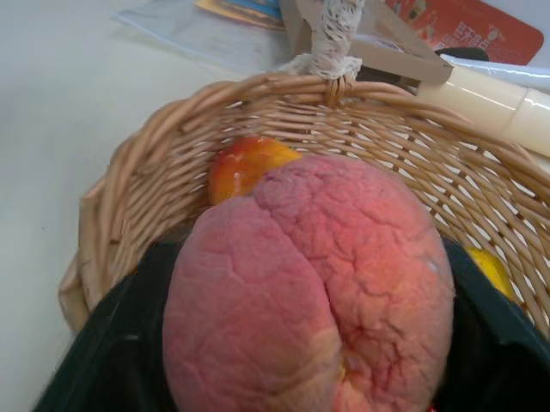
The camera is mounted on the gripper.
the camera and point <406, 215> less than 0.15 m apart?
yes
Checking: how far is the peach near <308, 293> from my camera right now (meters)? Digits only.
0.06
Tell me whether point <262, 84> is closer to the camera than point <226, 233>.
no
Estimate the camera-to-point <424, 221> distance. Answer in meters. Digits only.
0.06
